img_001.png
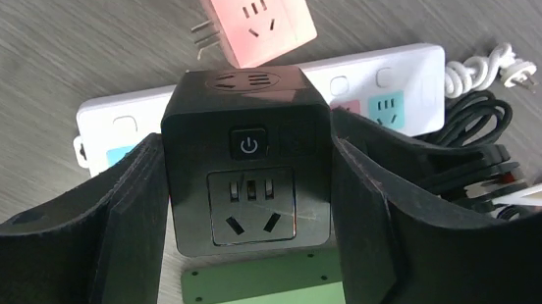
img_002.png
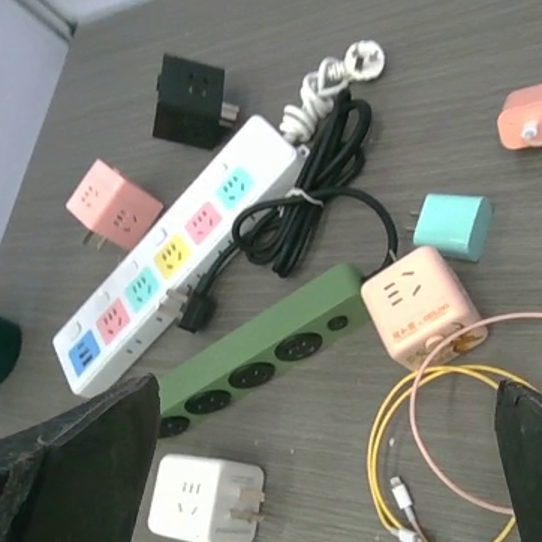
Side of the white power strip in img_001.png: right.
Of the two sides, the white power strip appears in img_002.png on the left.
